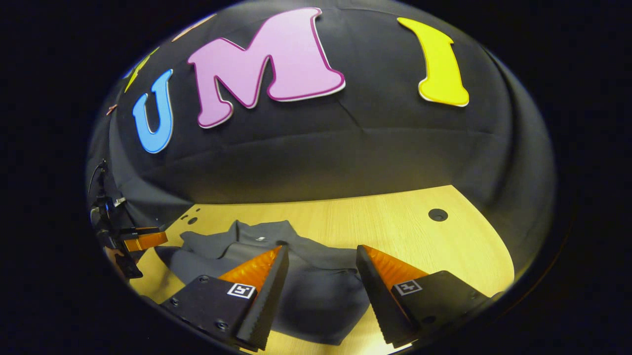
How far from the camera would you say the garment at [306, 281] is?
0.229 meters

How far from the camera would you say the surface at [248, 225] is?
0.403 meters

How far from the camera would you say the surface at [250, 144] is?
0.348 meters

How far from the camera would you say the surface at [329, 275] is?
0.235 meters

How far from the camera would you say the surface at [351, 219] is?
0.372 meters

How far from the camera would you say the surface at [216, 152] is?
0.366 meters

